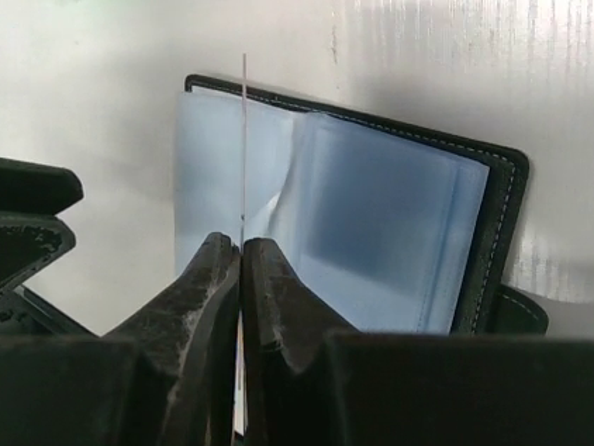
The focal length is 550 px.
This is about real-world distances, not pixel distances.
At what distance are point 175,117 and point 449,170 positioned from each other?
0.15 meters

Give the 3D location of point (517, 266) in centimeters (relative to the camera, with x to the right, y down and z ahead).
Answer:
(6.4, 1.2, 16.8)

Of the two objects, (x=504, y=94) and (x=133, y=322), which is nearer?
(x=133, y=322)

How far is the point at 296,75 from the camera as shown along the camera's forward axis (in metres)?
0.21

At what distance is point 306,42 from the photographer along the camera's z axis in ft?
0.68

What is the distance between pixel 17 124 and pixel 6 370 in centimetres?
47.3

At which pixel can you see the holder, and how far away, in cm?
[368, 214], 19.5 cm

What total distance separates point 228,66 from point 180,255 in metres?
0.10

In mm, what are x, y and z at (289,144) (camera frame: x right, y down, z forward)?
(-3, -31, 217)

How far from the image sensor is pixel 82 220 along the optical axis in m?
0.38

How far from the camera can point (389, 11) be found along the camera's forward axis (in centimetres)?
17.9

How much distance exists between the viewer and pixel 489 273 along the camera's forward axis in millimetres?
171

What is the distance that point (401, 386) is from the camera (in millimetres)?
33

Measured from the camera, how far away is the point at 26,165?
233 mm

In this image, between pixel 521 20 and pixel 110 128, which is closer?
pixel 521 20

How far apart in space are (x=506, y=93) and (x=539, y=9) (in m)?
0.02

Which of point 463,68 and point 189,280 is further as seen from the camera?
point 463,68

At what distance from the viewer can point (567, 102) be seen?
14.8 centimetres
